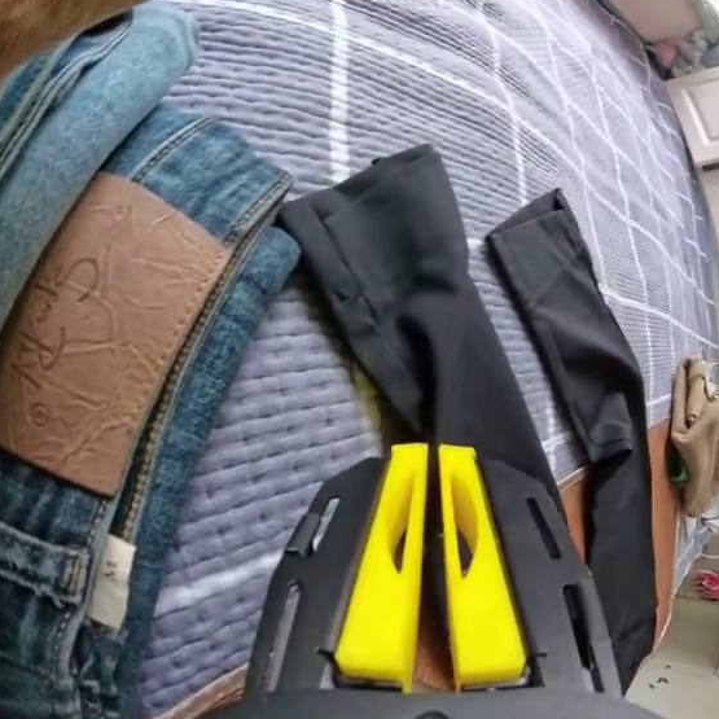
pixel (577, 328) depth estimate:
0.642 metres
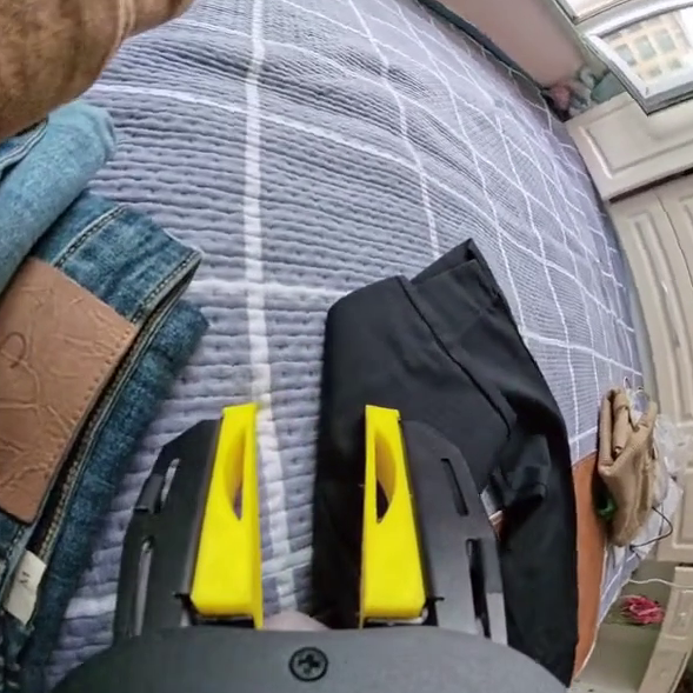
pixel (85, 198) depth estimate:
0.252 metres
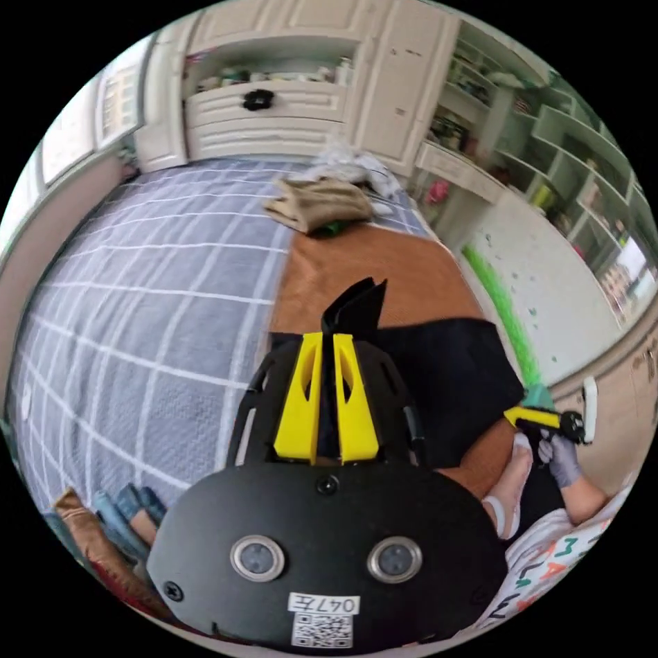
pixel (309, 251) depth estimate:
1.074 metres
